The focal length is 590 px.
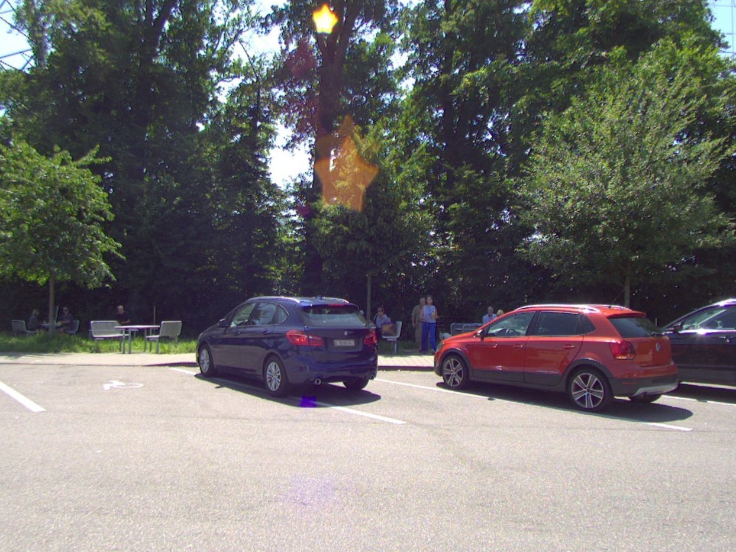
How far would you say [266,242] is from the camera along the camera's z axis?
90.3 feet

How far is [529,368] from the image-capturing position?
30.8ft

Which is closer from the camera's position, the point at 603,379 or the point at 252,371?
the point at 603,379

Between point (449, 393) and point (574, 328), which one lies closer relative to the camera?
point (574, 328)

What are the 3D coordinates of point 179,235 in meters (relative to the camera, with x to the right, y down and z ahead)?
(-8.45, -1.75, 25.61)

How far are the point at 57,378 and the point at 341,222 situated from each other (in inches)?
408

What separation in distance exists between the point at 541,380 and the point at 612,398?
1.06m

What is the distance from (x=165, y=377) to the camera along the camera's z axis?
429 inches

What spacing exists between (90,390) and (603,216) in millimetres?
16868

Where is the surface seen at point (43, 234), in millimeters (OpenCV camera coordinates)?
(-10036, -1255, 17247)

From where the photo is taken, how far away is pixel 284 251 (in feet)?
87.9

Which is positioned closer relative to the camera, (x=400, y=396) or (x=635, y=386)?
(x=635, y=386)

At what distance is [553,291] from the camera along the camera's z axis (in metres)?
23.2

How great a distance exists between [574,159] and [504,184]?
7.32m

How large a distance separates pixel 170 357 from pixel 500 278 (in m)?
16.0

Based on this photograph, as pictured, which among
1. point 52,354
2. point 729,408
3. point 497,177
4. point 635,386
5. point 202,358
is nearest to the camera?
point 635,386

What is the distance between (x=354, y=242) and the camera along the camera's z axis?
17632 millimetres

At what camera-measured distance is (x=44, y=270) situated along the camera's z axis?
1646 centimetres

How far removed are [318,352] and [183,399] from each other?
213 cm

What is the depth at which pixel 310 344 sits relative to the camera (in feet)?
29.0

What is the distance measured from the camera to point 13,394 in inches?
338

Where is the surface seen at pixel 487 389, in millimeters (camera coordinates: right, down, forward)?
(2014, 1868, 10264)

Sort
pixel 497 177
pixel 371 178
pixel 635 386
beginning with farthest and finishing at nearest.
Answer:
pixel 497 177 → pixel 371 178 → pixel 635 386
